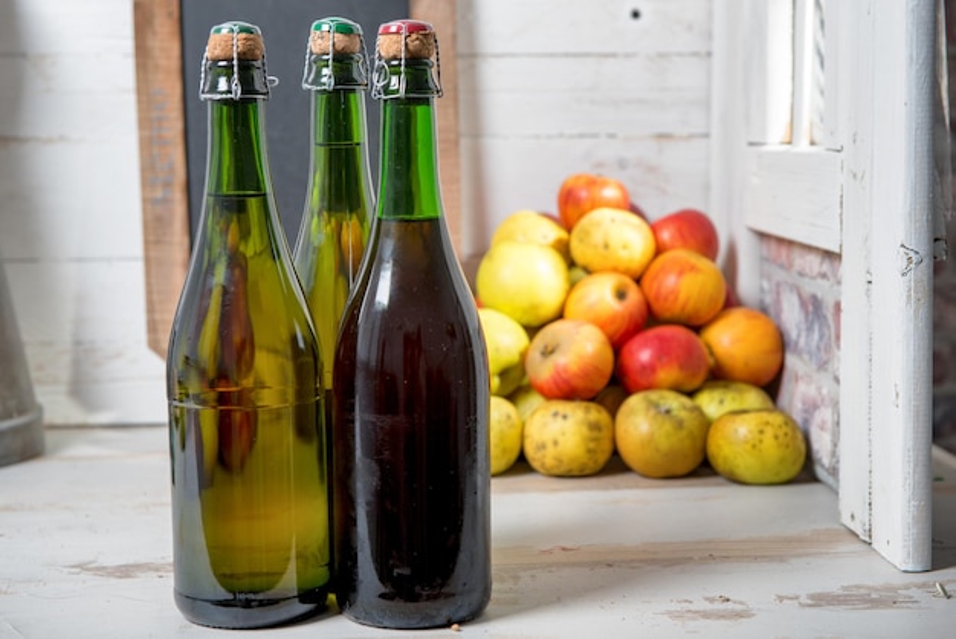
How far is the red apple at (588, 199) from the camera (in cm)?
145.2
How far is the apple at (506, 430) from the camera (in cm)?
127.1
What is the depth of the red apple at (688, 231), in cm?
143.1
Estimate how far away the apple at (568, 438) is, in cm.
125.6
